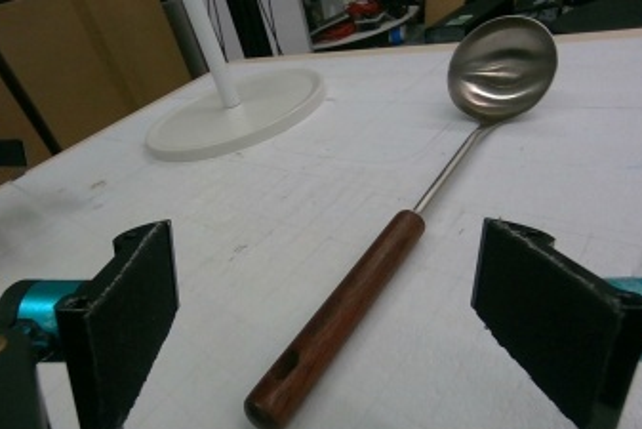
Would the camera flash's light be weaker by the time it reached the wooden handle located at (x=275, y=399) than at the ladle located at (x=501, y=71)?
(A) yes
(B) no
-> B
After turning the image 90 degrees counterclockwise, is the ladle above or below the wooden handle?
(A) above
(B) below
-> A
If you edit the photo so the ladle and the wooden handle trade places, would the wooden handle then be on the right or left of the ladle?
(A) left
(B) right
-> B
Suppose a sound pulse were emitted from the camera. Which would it hit later, the ladle or the wooden handle?
(A) the wooden handle
(B) the ladle
-> B
